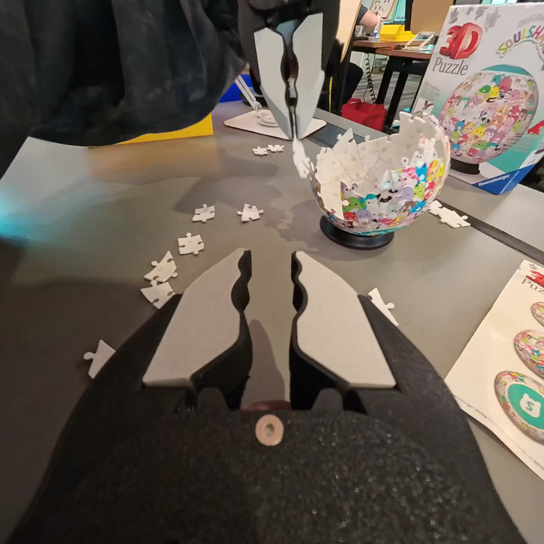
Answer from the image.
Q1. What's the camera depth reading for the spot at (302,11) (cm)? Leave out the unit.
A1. 19.9

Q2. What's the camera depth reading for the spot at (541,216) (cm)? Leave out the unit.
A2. 30.9

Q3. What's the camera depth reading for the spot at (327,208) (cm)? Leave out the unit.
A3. 23.7

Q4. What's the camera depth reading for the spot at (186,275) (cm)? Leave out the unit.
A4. 23.9

